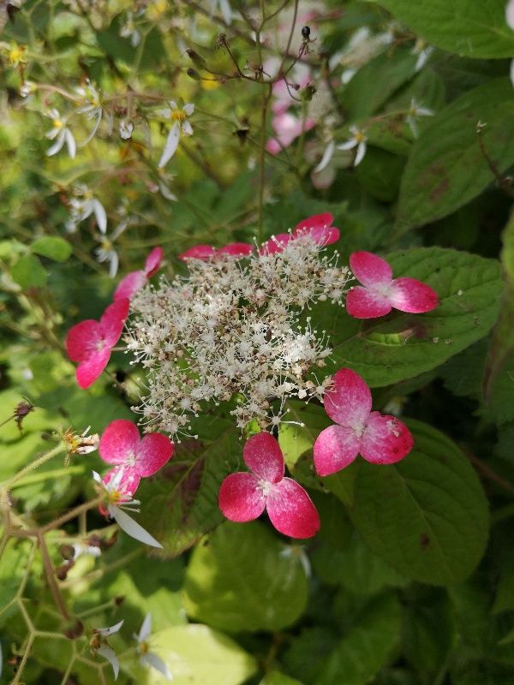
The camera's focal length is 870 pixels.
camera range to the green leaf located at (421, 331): 8.1 inches.
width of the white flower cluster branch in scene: 2.4 inches.
